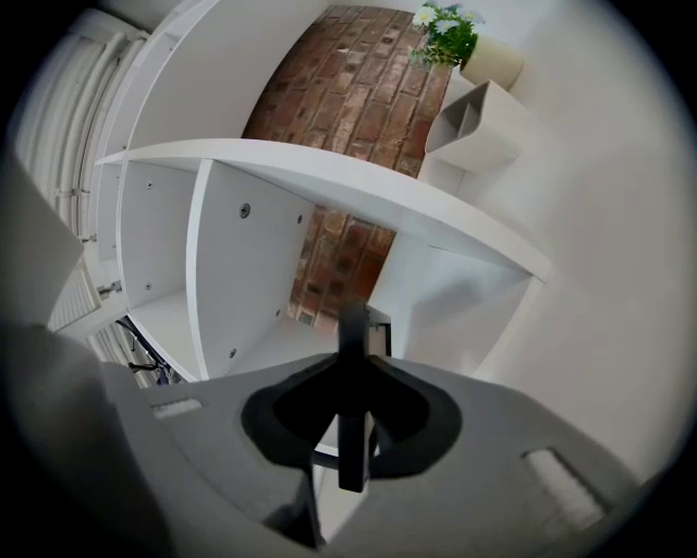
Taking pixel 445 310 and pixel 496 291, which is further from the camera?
pixel 445 310

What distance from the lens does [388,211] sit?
115 mm

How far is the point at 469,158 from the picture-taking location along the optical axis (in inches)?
6.63

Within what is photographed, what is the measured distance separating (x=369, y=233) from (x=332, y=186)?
302mm

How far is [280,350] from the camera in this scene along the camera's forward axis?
271 millimetres

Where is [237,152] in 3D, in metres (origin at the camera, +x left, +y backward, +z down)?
(0.070, -0.076, -0.077)

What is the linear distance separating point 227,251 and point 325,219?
0.932 ft

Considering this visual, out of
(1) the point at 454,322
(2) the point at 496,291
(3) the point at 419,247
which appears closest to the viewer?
(2) the point at 496,291

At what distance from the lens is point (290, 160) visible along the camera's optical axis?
7.4 cm

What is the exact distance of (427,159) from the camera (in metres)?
0.259

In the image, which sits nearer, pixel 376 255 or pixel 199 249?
pixel 199 249

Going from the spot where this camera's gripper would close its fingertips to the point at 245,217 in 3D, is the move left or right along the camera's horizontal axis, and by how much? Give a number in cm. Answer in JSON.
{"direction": "left", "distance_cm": 9.7}

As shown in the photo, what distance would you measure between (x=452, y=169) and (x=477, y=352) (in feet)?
1.017

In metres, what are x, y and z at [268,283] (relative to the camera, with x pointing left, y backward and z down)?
(0.127, -0.236, 0.012)

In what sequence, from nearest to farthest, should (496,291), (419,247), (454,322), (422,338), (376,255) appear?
(496,291), (454,322), (422,338), (419,247), (376,255)

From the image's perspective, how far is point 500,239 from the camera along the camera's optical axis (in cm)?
7.1

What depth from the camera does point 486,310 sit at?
11.7cm

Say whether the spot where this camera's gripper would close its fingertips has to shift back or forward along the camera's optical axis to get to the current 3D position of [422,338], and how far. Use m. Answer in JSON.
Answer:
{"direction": "forward", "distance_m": 0.098}

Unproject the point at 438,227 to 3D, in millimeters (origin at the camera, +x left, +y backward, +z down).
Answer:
(-53, -92, -30)

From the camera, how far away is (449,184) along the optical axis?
25.4 cm

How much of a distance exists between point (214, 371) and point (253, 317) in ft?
0.302

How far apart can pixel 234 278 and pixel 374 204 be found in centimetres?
15.9

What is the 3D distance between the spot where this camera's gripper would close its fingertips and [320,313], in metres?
0.359

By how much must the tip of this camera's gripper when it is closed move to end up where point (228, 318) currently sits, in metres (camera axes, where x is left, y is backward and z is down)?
(0.136, -0.056, -0.004)

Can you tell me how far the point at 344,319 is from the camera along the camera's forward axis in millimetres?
100

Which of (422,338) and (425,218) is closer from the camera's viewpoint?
(425,218)
